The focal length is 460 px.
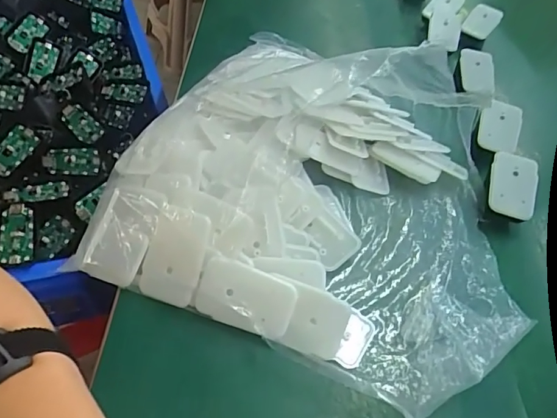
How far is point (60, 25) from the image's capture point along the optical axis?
27.92 inches

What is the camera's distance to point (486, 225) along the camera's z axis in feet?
1.421

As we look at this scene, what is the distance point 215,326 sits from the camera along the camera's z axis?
33.1 centimetres

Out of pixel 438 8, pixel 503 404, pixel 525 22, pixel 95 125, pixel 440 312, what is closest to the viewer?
pixel 503 404

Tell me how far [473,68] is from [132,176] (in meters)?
0.425

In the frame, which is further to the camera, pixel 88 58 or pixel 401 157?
pixel 88 58

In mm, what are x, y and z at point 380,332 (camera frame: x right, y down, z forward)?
(76, 92, 345)

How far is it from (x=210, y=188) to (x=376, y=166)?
6.42 inches

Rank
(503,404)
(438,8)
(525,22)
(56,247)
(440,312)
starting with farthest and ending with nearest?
(525,22)
(438,8)
(56,247)
(440,312)
(503,404)

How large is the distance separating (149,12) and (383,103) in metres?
1.388

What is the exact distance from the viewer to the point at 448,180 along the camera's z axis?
1.480 feet

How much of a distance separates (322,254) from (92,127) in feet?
1.199

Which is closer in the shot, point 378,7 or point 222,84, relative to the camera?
point 222,84

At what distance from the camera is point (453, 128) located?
45.6cm

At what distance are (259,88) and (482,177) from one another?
24.0 cm

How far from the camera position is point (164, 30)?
4.906ft

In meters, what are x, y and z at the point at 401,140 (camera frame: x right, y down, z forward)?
(0.121, -0.067, 0.452)

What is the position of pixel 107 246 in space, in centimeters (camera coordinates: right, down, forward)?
(-13.2, 2.9, 35.7)

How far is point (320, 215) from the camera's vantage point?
0.391 m

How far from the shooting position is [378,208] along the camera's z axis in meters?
0.422

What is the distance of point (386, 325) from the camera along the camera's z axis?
0.349 meters

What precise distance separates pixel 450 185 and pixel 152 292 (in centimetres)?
29.5
